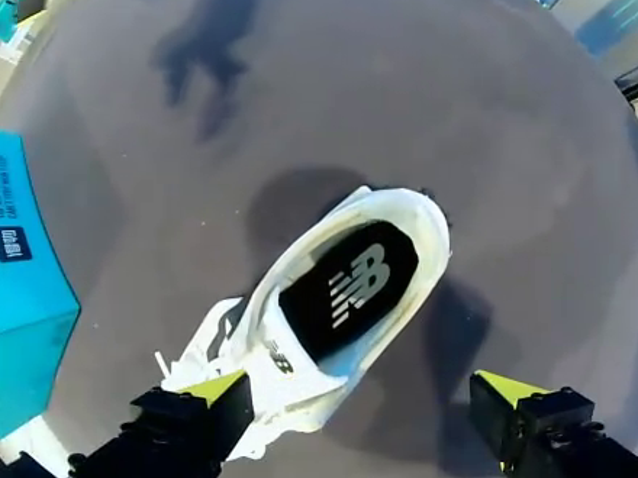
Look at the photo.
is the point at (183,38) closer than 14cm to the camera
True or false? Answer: false
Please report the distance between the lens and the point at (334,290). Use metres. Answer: The point at (334,290) sits about 0.207m away.
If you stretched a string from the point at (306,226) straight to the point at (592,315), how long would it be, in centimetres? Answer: It's about 29.8cm.
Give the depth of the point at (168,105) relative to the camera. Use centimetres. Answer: About 26.6cm.
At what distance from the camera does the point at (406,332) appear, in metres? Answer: Looks like 0.236m.
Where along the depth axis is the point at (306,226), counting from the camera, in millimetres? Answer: Approximately 247mm.
